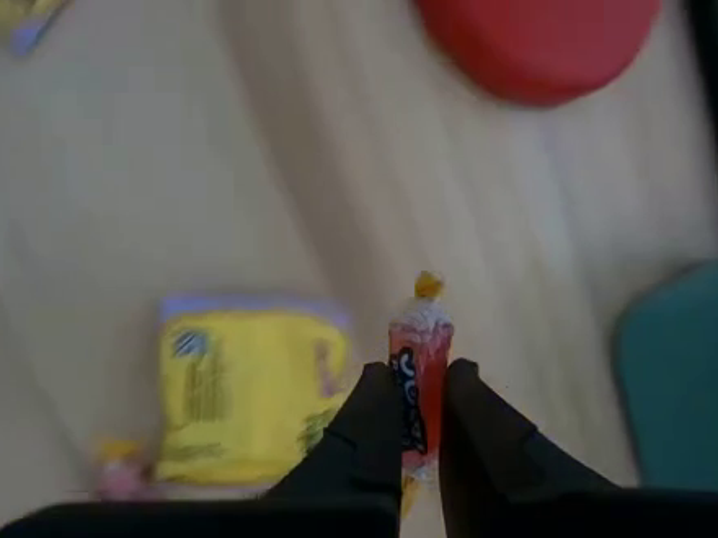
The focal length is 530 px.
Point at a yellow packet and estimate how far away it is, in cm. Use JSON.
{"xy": [253, 349], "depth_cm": 20.9}
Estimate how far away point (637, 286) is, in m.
0.31
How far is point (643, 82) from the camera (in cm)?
30.2
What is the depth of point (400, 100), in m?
0.24
